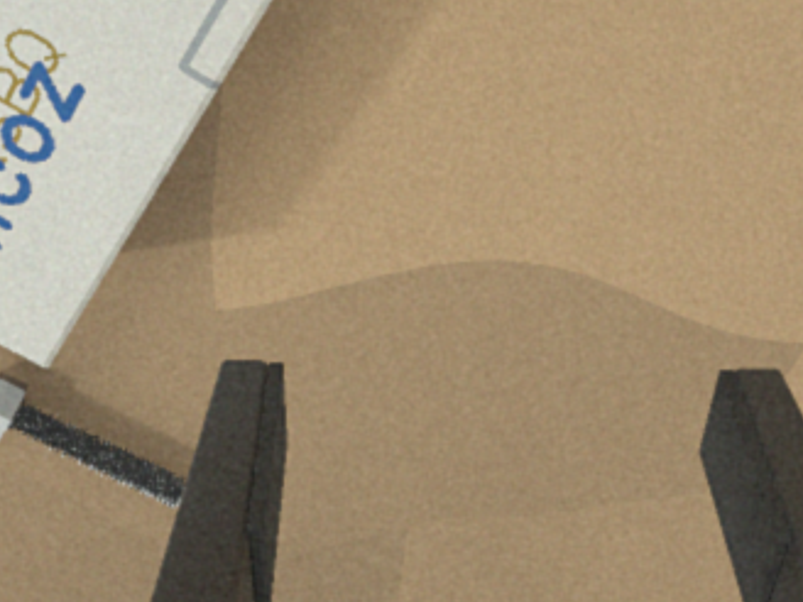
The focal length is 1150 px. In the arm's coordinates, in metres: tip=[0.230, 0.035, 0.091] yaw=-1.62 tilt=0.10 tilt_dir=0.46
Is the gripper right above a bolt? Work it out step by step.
Bolt: at (74, 439)
Going straight down, the gripper lands at: (481, 92)
Offset right in the picture ≈ -0.062 m
Offset up in the picture ≈ -0.059 m
Picture right, in the arm's axes = (cos(yaw), sin(yaw)) = (cos(-1.62), sin(-1.62)) = (-0.049, -0.999)
Picture up, in the arm's axes = (-sin(yaw), cos(yaw)) = (0.999, -0.049)
Move = offset right × picture right + offset up × picture up = -0.062 × (-0.049, -0.999) + (-0.059) × (0.999, -0.049) = (-0.056, 0.065) m
Goal = tip + move = (0.230, 0.035) + (-0.056, 0.065) = (0.174, 0.100) m
Distance to move = √((-0.056)² + 0.065²) = 0.086 m
Lined up (within 0.02 m)? 0.086 ≥ 0.02, so no
